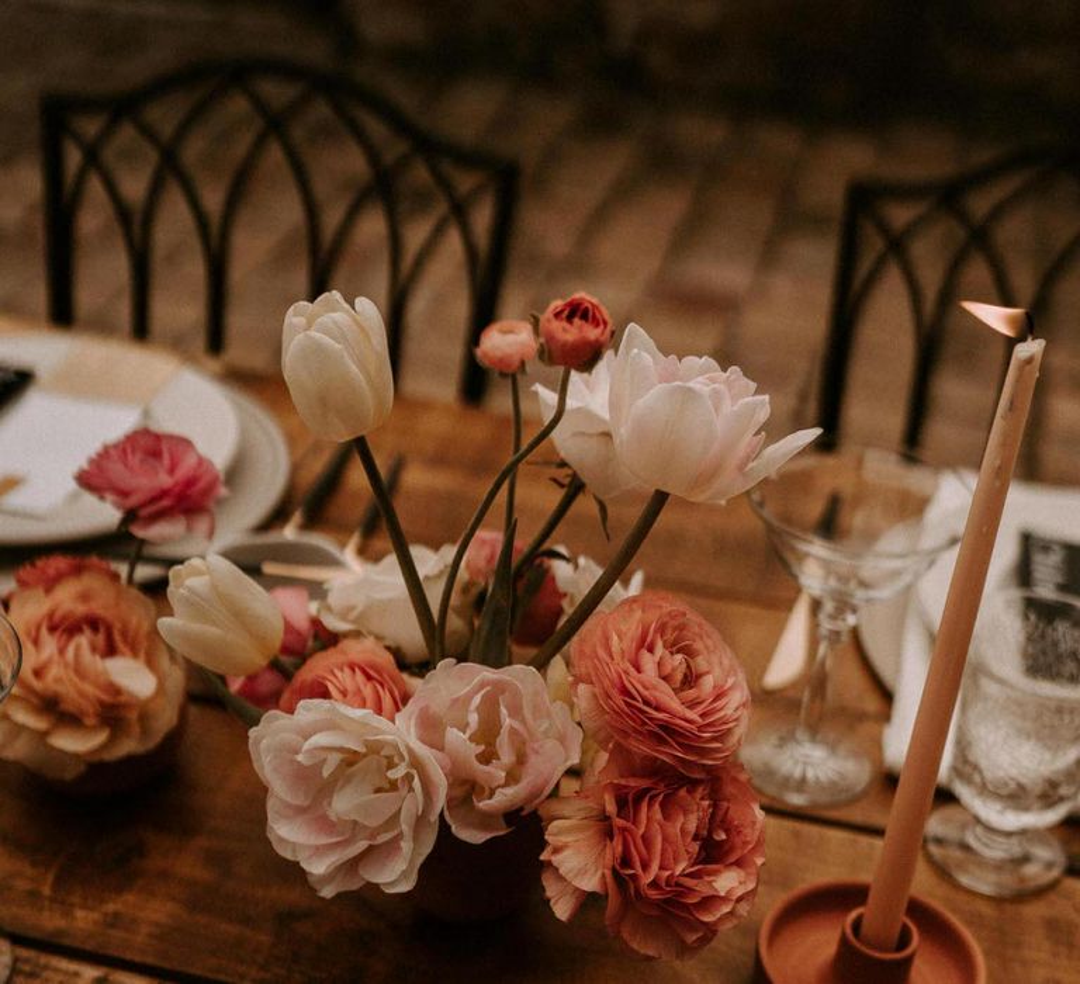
approx. length of the peach taper candle ... 24.7 centimetres
larger object (the stemmed glass near <838, 588> vs the terracotta candle holder) ... the stemmed glass
nearest to cam (the stemmed glass near <838, 588>|the terracotta candle holder) ... the terracotta candle holder
